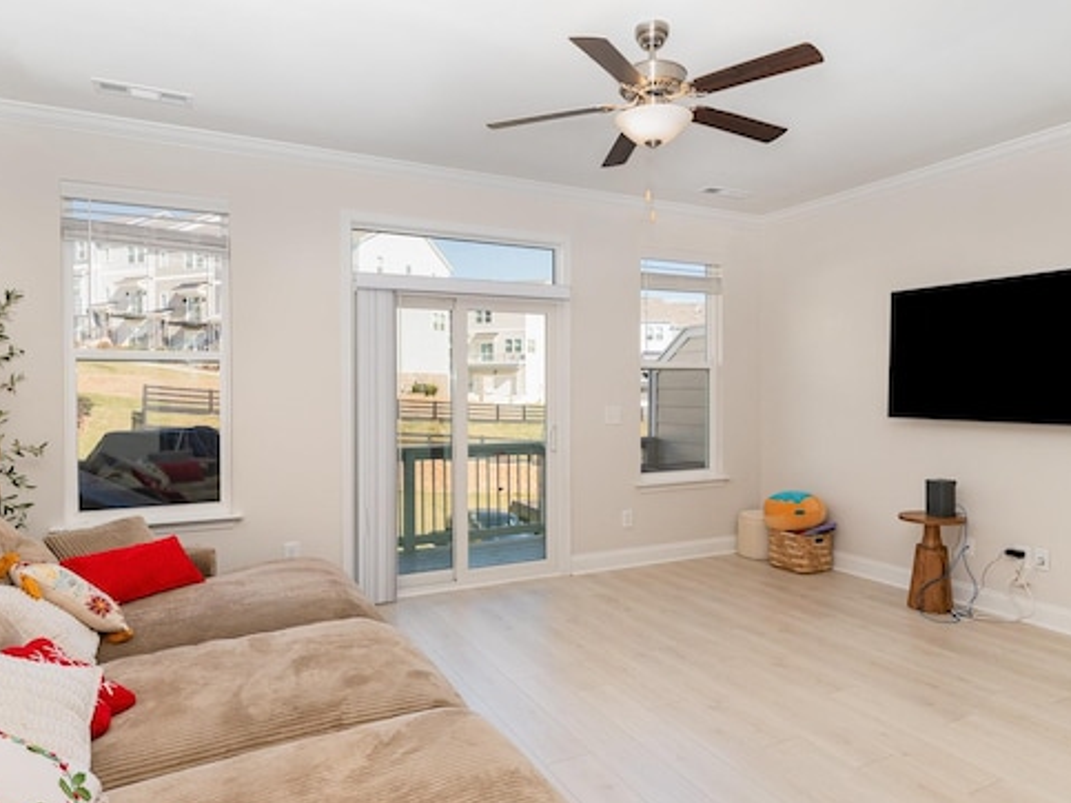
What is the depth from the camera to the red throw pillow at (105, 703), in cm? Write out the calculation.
Edges: (7, 646), (103, 736)
True span across the view ≈ 36.3 cm
Span in pixels = √((103 - 7)² + (736 - 646)²) = 132 px
Focal length ≈ 710 px
Depth = focal length × true span / span in pixels = 710 × 36.3 / 132 = 195.2 cm
